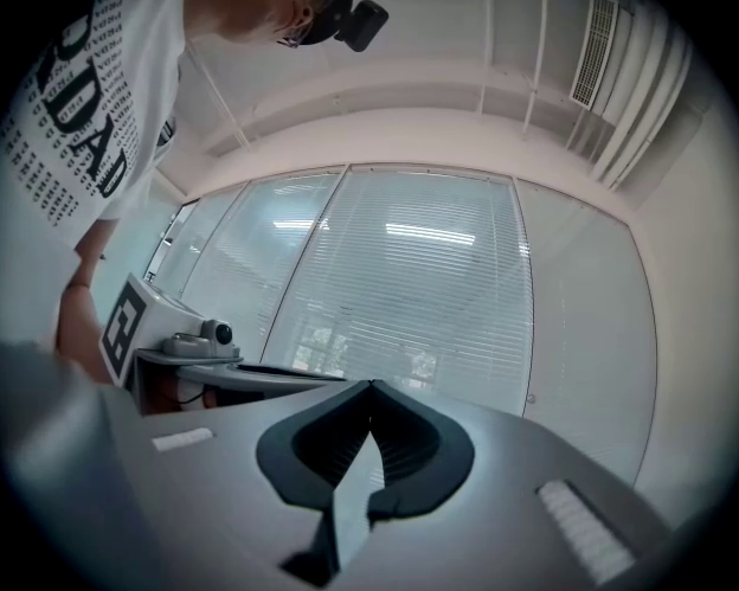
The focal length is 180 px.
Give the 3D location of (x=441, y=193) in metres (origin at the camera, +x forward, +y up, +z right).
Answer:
(0.784, 0.508, 0.358)

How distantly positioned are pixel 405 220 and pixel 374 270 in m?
0.283

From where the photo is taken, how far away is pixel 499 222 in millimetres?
682

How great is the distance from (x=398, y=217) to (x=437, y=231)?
0.624 ft

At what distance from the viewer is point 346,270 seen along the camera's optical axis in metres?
0.734

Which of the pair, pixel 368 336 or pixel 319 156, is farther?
pixel 319 156

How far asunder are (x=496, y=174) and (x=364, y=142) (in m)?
0.885

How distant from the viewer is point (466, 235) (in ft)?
2.282

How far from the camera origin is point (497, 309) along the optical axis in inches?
23.05

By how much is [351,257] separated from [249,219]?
32.93 inches

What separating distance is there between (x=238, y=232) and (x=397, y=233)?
1.019 meters

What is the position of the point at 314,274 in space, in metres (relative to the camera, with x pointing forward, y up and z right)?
(0.756, 0.093, -0.240)

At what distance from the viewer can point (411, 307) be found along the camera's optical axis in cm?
64.5

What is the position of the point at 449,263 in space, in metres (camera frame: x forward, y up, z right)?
(0.673, 0.127, 0.320)

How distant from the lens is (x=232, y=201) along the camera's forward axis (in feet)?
3.779

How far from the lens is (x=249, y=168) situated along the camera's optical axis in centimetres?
129.5

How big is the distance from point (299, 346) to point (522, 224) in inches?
44.21

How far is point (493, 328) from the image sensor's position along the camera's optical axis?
57.1 cm

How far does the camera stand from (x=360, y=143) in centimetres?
102.0

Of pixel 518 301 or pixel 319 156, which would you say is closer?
pixel 518 301

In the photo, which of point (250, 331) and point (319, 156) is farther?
point (319, 156)
